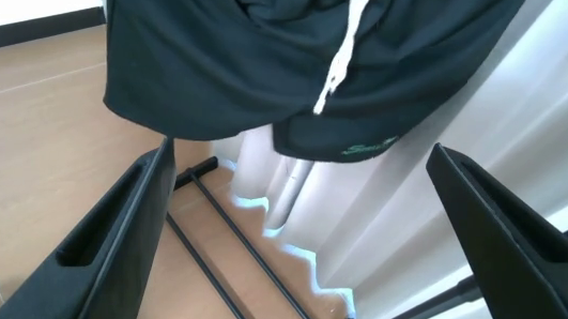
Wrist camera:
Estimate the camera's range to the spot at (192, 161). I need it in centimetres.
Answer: Roughly 139.1 centimetres.
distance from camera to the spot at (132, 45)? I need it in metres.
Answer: Roughly 0.467 metres.
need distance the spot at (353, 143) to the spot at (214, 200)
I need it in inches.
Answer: Roughly 31.2 inches.
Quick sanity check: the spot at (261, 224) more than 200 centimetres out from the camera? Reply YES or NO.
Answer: NO.
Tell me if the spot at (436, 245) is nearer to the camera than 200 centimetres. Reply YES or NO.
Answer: YES.
